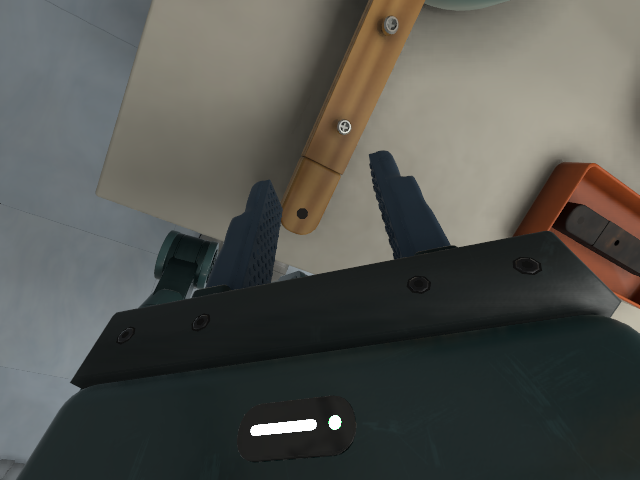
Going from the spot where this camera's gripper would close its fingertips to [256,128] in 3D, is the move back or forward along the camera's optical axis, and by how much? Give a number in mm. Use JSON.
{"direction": "forward", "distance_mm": 61}

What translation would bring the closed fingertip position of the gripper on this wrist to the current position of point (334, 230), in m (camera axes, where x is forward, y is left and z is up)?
(0.098, -0.011, -0.022)

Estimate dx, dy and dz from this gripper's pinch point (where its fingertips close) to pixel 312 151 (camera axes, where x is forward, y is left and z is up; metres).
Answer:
(0.030, 0.006, 0.026)

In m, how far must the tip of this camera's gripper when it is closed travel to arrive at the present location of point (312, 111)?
0.094

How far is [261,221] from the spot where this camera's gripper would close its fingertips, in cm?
4.4

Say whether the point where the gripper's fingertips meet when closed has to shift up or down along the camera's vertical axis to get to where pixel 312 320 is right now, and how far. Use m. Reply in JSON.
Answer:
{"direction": "down", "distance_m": 0.047}

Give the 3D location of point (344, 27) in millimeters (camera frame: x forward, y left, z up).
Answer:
(203, -17, 151)

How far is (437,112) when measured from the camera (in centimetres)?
23.4

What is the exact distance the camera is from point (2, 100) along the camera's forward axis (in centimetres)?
80.9

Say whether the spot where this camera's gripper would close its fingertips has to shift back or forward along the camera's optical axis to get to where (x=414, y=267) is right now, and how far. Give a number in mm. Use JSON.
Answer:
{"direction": "back", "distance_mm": 87}

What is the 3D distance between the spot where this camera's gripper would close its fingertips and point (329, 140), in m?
0.045

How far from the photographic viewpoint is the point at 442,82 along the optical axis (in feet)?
0.748

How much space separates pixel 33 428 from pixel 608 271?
1.807 m

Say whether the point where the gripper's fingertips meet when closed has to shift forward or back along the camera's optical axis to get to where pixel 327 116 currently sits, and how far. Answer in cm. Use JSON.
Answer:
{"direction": "forward", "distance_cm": 2.5}

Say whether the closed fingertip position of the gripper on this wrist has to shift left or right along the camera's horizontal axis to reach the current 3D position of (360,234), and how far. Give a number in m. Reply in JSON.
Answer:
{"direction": "right", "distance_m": 0.035}

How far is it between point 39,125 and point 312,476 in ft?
3.979

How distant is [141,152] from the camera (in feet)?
0.660

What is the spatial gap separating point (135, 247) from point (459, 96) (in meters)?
1.087

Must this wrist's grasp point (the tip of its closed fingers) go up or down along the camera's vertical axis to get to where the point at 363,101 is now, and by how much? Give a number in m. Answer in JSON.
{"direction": "up", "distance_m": 0.056}

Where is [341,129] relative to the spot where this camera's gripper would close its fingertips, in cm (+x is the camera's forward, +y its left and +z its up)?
(2.2, -1.1, 3.7)
